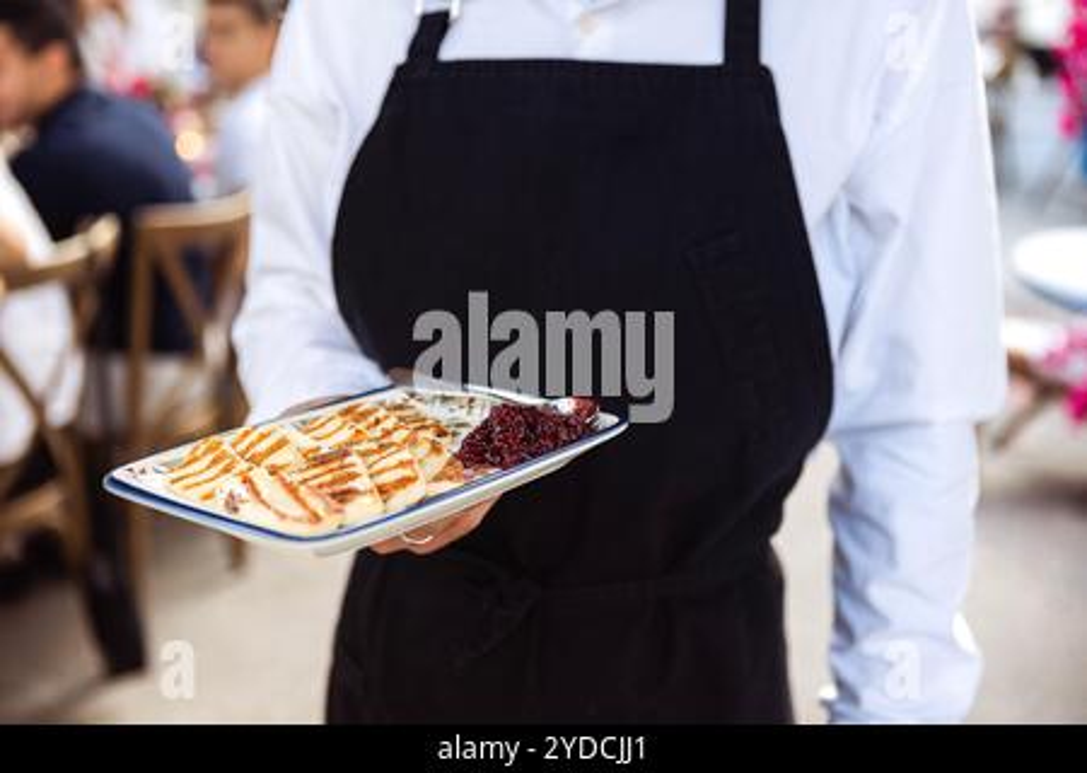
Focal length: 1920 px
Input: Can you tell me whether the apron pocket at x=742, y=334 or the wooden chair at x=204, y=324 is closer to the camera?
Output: Closer: the apron pocket
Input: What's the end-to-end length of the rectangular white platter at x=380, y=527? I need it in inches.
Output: Somewhere around 12.9in.
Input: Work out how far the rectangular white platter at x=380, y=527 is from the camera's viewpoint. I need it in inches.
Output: 46.6in, roughly.
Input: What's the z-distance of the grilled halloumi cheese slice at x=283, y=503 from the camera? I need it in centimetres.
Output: Looks like 120.9cm.
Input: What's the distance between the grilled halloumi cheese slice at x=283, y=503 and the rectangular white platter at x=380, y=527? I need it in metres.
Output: About 0.069m, straight-line.
